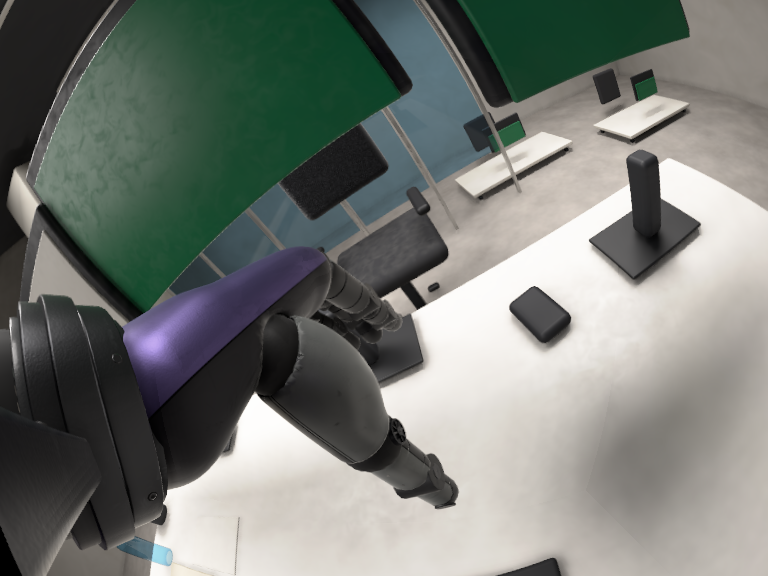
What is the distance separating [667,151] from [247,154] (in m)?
2.61

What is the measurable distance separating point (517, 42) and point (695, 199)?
1.792 feet

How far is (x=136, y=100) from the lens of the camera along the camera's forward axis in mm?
259

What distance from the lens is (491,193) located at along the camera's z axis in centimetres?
225.2

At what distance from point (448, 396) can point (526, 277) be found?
277 mm

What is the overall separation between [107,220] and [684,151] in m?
2.94

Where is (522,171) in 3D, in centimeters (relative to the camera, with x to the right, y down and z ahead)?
(117.6, -98.9, 221.9)

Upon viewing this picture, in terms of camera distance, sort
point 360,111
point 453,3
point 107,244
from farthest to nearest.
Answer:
point 107,244, point 360,111, point 453,3

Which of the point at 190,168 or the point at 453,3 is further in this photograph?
the point at 190,168

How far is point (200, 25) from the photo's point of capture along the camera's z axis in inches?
8.79

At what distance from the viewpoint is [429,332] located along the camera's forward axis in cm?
59.9

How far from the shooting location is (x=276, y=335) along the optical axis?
12.0cm

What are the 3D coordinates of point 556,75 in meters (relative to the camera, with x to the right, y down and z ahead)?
(0.200, -0.247, 0.244)

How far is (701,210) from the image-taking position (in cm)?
34.5

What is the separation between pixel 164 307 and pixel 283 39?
1.170 ft

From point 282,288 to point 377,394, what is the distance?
0.235 feet

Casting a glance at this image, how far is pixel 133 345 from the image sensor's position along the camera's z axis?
0.229 ft

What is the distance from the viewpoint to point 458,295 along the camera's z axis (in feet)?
2.04

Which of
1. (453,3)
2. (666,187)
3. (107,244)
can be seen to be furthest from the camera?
(666,187)

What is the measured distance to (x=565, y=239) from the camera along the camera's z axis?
1.785 ft

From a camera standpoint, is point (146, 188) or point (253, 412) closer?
point (146, 188)

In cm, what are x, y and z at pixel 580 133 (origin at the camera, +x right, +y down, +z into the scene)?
(184.2, -144.8, 211.4)

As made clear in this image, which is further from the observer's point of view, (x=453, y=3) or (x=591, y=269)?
(x=591, y=269)
